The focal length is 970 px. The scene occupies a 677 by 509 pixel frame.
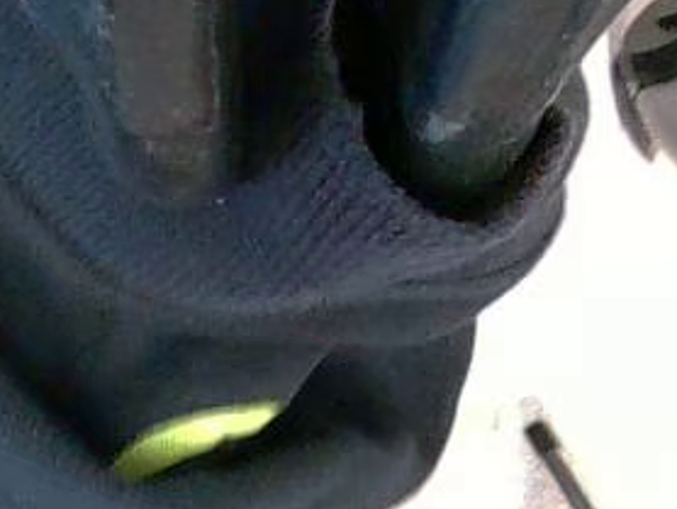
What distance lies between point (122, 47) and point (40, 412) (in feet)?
0.22

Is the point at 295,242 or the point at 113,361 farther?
the point at 113,361

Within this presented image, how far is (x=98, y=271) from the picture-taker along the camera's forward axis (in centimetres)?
9.9

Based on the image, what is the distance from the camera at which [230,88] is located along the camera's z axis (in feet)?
0.24

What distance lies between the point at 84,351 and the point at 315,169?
0.157 feet

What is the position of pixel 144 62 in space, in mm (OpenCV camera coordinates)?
(-13, -13, 66)

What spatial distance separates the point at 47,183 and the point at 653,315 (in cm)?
87.1

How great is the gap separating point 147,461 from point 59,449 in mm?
12

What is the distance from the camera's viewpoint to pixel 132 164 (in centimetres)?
8.1

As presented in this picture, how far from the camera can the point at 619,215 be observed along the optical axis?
86.0 centimetres

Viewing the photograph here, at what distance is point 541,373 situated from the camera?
93.0 cm

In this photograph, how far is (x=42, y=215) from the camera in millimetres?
98

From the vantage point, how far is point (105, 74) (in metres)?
0.07

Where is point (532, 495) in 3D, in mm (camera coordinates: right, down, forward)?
(196, 244, 993)

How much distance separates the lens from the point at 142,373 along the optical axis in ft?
0.38

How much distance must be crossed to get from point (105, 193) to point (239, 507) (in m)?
0.06

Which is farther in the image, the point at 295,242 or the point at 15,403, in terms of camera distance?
the point at 15,403

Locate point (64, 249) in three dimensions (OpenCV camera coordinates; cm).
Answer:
(-2.9, -0.1, 10.0)

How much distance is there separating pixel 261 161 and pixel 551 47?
0.03 metres

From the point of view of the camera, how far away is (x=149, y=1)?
0.205 feet

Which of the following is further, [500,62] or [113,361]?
[113,361]
